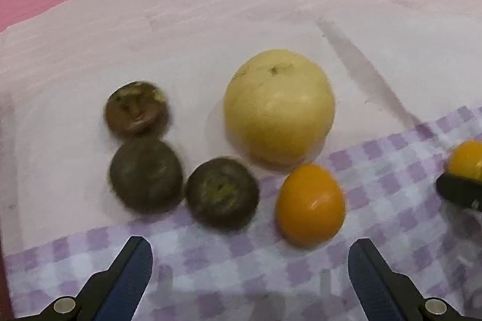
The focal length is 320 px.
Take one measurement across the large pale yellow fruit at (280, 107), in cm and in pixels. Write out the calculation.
Physical size ≈ 5.9 cm
Opposite edges: (231, 80), (326, 134)
Apparent size = √((326 − 231)² + (134 − 80)²) = 109 px
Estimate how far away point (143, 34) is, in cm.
23.1
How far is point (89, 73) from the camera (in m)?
0.210
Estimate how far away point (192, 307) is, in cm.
14.5
